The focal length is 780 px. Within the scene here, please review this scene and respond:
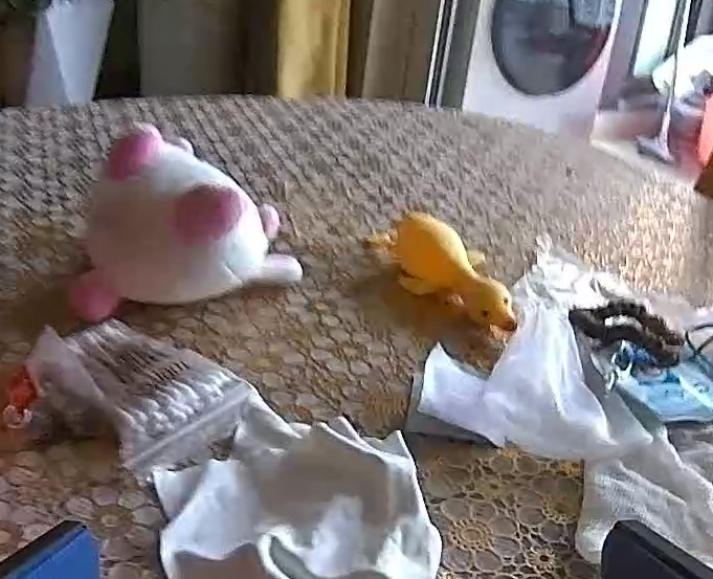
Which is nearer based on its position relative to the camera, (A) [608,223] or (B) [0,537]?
(B) [0,537]

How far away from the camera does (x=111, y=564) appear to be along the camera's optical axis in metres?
0.29

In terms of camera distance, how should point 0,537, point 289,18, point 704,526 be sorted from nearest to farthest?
point 0,537 → point 704,526 → point 289,18

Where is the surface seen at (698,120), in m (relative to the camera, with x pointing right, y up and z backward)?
(1.161, 0.586, -2.450)

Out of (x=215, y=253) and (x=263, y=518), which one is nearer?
(x=263, y=518)

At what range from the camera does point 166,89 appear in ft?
6.17

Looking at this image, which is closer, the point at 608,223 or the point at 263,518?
the point at 263,518

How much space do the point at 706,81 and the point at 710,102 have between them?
12.2 centimetres

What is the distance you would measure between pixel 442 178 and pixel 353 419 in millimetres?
330

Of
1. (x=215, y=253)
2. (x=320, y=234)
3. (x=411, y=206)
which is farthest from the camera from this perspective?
(x=411, y=206)

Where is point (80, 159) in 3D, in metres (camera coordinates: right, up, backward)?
(-0.229, 0.110, -0.619)

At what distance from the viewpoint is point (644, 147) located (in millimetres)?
2501

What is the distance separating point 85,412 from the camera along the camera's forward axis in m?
0.34

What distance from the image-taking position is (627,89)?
249.3 cm

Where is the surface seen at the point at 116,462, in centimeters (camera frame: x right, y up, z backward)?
(-10.8, -7.7, -33.7)

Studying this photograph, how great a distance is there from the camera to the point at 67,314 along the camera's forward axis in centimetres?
43.1

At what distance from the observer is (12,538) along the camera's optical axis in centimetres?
28.8

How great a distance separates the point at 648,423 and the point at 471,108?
169.4cm

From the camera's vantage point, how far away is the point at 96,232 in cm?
41.7

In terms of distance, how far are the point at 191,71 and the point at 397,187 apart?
134.9 cm

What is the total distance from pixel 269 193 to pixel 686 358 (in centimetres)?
32.6

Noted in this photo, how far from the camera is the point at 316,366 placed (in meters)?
0.42

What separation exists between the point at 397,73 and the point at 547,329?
58.65 inches
